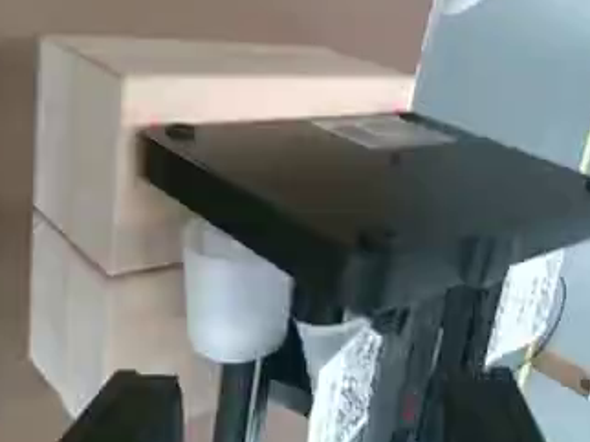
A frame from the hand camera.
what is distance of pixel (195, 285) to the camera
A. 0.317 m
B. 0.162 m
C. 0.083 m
A
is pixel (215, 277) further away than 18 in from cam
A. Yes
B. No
B
